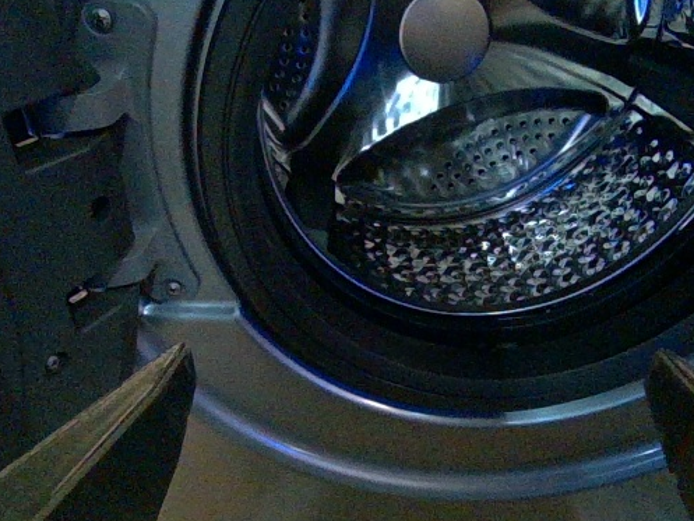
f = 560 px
Find the depth of point x=465, y=422. Use m. -> 0.379 m
Now find how far point x=95, y=363 is from point x=647, y=345. Use m. -> 0.336 m
Figure out whether point x=95, y=363 or point x=286, y=95 is nearer the camera. -> point x=95, y=363
Tell me whether point x=342, y=340 is closer to the camera than point x=159, y=20. -> no
Looking at this photo, what's the depth of point x=677, y=340? Use m. -> 0.360 m
Say the depth of point x=647, y=345. Use m. -> 0.366 m
